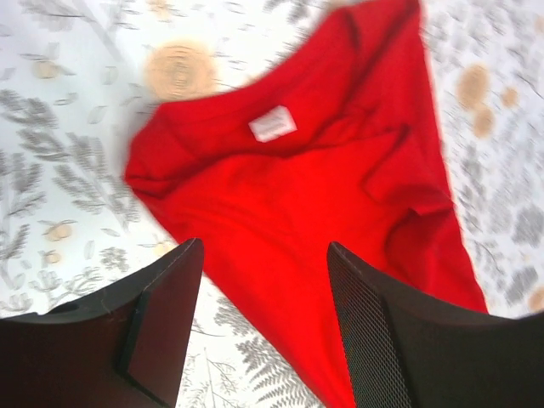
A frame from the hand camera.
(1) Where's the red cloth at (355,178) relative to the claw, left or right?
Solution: Right.
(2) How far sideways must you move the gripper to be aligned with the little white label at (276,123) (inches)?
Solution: 0.3 in right.
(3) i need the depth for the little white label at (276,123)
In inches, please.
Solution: 8.9 in.
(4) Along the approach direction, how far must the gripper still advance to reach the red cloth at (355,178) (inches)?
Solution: 4.5 in.
